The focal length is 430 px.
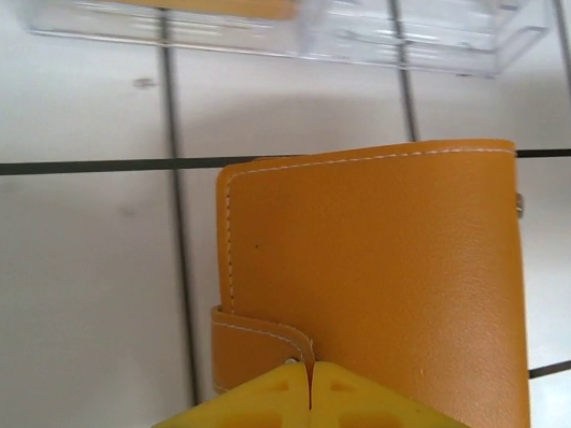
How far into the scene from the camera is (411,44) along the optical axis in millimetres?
189

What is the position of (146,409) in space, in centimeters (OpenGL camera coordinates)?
(-4.6, -6.4, -13.9)

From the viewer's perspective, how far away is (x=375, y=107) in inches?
7.11

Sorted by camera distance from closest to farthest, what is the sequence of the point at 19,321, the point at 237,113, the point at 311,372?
the point at 311,372 → the point at 19,321 → the point at 237,113

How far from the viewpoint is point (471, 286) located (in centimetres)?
9.5

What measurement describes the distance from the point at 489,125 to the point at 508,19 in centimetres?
5.8

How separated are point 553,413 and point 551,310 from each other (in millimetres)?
45

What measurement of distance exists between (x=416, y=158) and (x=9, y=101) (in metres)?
0.132

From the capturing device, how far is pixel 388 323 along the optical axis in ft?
0.316

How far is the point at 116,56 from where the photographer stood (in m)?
0.156

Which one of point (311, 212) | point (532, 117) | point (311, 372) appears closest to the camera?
point (311, 372)

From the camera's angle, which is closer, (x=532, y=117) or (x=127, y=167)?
(x=127, y=167)

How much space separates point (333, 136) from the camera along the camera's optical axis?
17.3 cm

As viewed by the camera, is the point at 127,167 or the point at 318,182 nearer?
the point at 318,182

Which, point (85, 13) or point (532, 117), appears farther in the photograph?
point (532, 117)

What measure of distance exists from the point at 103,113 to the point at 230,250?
75 millimetres

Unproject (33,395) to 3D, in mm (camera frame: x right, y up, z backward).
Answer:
(-78, -56, -132)

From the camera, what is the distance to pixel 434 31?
0.638 feet

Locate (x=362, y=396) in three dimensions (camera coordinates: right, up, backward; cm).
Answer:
(1.4, -3.2, -7.4)

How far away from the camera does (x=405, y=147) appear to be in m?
0.099

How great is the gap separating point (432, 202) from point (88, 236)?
110 mm

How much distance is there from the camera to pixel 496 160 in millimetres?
100
